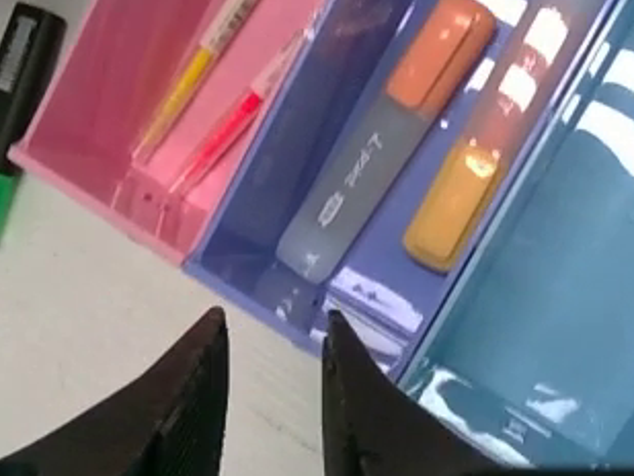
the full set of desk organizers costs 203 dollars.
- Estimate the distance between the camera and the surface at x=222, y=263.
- That's 26.0 cm.
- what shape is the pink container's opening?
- rectangular
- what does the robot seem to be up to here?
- sorting pens and markers into bins
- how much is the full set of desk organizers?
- it costs 203 dollars.
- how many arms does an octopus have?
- eight
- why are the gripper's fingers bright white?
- they aren't, they're black
